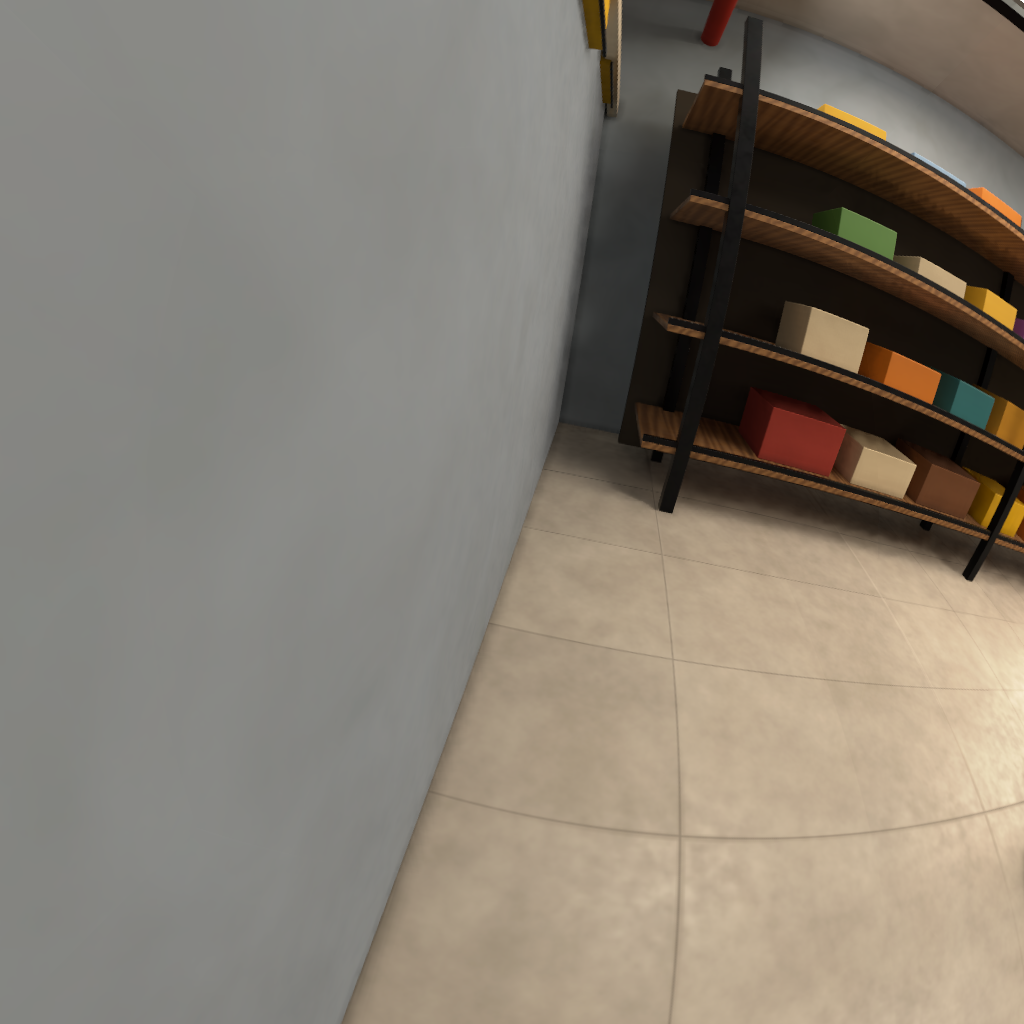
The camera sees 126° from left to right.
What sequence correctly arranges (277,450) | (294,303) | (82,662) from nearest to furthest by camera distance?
1. (82,662)
2. (294,303)
3. (277,450)

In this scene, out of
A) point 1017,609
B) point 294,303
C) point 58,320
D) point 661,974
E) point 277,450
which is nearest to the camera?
point 58,320

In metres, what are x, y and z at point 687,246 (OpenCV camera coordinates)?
(0.961, -1.454, 2.147)

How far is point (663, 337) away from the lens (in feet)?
7.98

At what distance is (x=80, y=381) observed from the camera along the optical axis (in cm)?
10.7

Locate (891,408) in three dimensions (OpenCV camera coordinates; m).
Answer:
(2.438, -0.665, 2.252)

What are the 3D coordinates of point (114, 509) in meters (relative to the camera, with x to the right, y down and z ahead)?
(-0.154, -0.001, 0.135)

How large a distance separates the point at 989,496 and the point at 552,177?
3.17 meters

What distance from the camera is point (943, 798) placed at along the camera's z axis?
2.676 feet

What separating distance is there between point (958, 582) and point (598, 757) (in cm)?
270.0

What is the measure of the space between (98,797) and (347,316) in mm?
312

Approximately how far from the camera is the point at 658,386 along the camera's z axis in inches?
101.42

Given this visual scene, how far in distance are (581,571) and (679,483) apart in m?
0.75

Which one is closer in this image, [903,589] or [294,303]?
[294,303]

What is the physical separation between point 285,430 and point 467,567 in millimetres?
678

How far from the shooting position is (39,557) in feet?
0.33

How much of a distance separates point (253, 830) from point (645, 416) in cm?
247.1

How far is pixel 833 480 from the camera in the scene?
77.08 inches

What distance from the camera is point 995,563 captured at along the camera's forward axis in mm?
2209

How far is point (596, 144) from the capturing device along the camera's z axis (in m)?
1.93

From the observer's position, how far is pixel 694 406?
1925mm

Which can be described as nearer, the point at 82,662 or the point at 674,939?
the point at 82,662

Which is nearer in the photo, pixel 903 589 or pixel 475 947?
pixel 475 947
